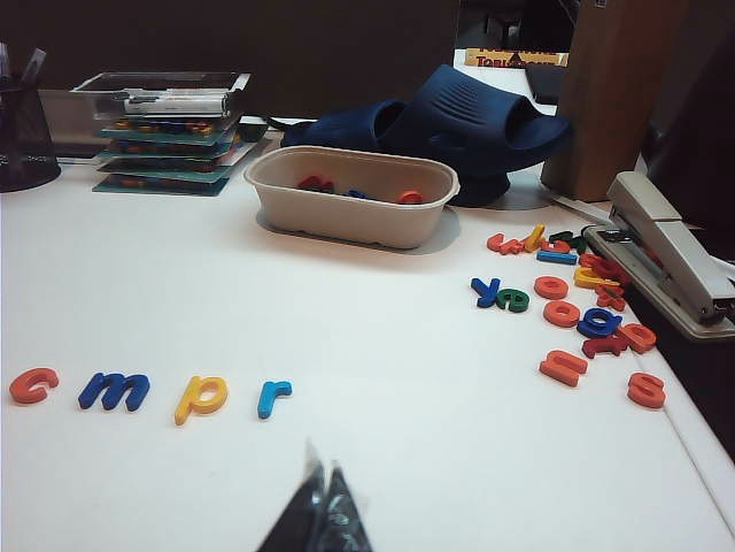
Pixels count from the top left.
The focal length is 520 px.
How far forward is the stapler seen at [649, 240], measured from the fingertips along where the gripper points?
Answer:
29.6 centimetres
Does the end effector need a leftward or rightward shift to align with the stapler seen at [649, 240]?
Answer:
Right
